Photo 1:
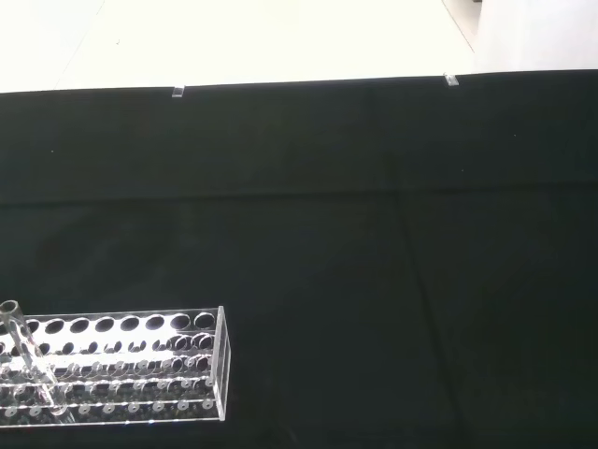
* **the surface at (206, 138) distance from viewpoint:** 36.7 in
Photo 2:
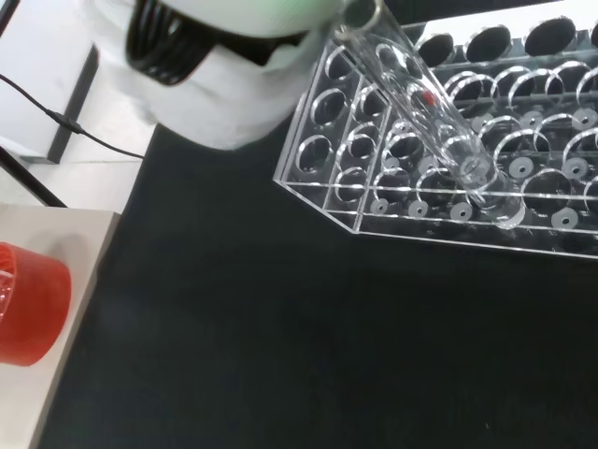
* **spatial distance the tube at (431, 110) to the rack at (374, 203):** 4.5 in
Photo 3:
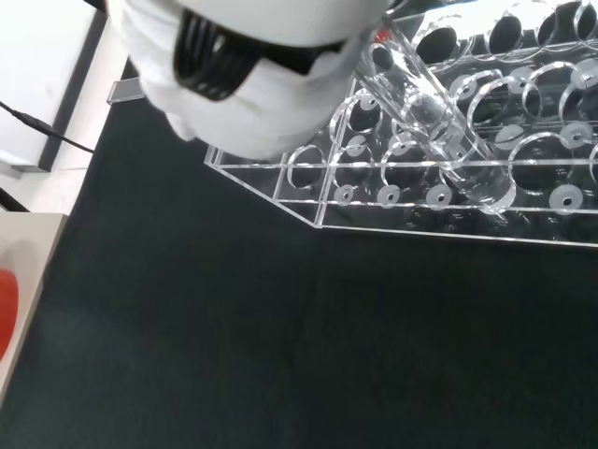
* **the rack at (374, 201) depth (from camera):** 9.9 in
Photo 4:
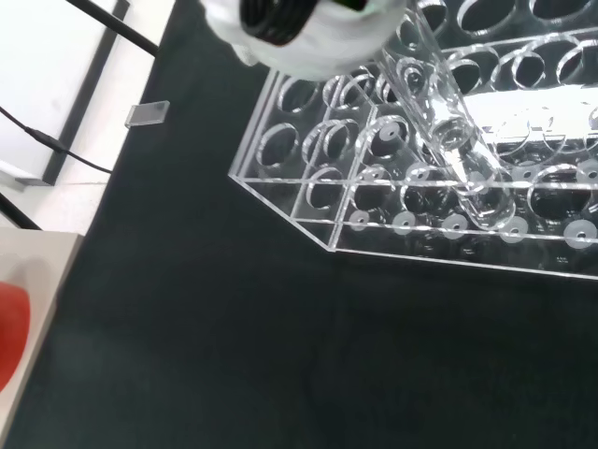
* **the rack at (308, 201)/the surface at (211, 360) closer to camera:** The rack at (308, 201)
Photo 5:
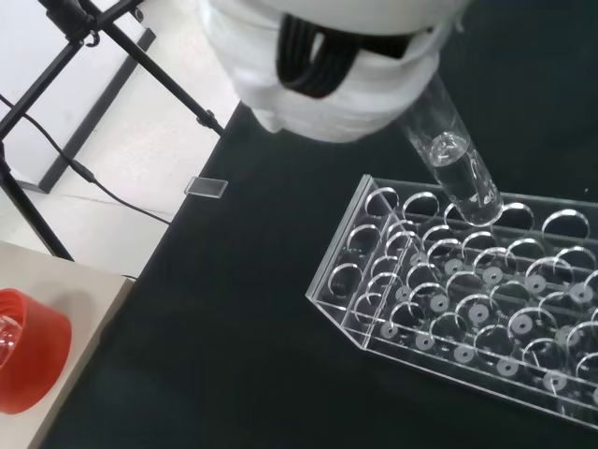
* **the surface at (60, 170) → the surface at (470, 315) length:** 80.2 in
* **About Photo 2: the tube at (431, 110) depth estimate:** 8.0 in
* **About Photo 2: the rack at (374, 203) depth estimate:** 12.4 in
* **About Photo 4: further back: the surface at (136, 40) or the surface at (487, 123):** The surface at (136, 40)
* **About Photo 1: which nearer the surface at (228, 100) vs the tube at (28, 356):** The tube at (28, 356)
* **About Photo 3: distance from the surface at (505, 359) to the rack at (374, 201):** 3.4 in
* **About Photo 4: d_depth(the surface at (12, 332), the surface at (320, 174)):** 6.1 in
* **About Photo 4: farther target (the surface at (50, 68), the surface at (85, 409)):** The surface at (50, 68)
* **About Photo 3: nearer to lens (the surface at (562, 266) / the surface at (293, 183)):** The surface at (562, 266)
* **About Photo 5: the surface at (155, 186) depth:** 70.3 in
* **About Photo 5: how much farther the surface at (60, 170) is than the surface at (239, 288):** 65.7 in
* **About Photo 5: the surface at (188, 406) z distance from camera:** 15.4 in
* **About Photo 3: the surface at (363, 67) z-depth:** 6.1 in
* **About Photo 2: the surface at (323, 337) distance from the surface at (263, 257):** 2.8 in
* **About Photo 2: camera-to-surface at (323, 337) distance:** 12.1 in
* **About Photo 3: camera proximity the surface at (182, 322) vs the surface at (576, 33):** The surface at (576, 33)
